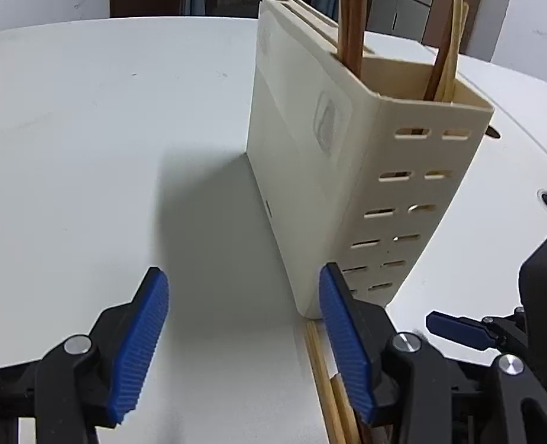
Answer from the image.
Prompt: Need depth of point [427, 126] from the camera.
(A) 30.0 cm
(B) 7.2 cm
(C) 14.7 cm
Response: C

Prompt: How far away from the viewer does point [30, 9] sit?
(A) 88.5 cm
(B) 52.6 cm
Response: A

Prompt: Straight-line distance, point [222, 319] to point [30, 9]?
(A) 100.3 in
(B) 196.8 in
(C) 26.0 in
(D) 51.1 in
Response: D

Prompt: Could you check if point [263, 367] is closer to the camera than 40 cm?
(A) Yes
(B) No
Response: A

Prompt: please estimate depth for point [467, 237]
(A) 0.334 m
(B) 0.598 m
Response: A

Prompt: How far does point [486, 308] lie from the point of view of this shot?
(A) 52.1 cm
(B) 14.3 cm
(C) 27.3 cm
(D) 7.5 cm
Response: C

